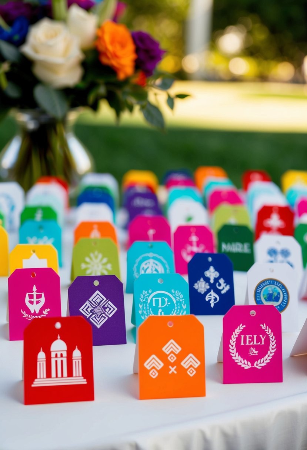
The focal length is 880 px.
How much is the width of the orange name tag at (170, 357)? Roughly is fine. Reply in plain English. To fit around the orange name tag at (170, 357), the fingers should spread 6 cm.
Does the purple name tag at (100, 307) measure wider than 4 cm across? Yes
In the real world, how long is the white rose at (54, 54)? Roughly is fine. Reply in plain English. The length of the white rose at (54, 54) is about 9 cm.
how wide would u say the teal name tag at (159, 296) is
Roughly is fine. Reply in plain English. Measured across, the teal name tag at (159, 296) comes to 5 cm.
